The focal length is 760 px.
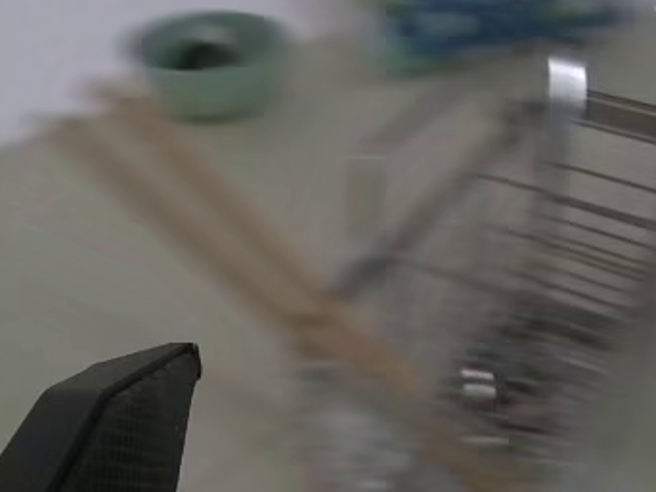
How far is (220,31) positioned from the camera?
2.462 ft

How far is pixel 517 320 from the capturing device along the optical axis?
413mm

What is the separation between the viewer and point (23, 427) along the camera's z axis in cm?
7.2

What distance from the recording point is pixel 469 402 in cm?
37.4

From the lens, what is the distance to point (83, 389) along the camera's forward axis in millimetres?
78

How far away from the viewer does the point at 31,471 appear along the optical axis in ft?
0.216

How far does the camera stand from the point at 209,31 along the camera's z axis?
747mm
